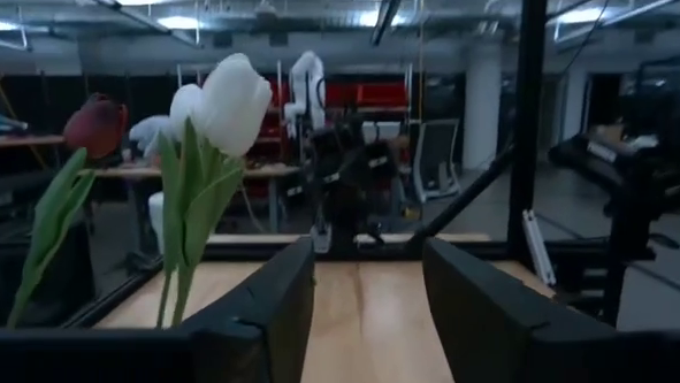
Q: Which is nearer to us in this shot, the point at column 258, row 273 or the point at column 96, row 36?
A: the point at column 258, row 273
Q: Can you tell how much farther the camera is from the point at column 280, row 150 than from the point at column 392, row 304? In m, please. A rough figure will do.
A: approx. 2.9 m
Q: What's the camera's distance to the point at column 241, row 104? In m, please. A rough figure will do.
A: approx. 0.2 m
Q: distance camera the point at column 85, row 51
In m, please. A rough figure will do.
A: approx. 4.1 m
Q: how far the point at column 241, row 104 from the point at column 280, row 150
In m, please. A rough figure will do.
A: approx. 3.4 m
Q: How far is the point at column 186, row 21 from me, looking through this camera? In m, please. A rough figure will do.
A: approx. 4.2 m
